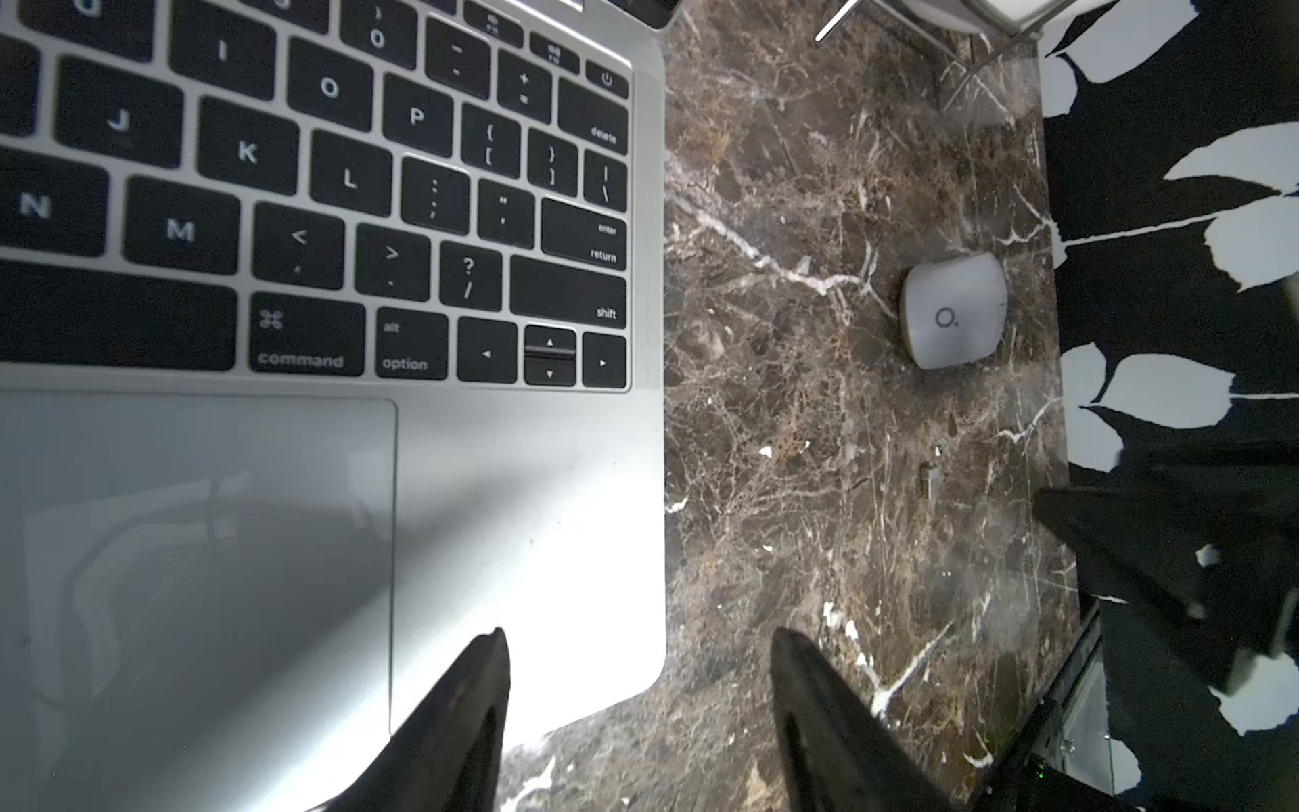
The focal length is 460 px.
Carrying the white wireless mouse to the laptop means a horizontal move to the left in the frame.
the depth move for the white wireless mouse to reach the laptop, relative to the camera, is closer
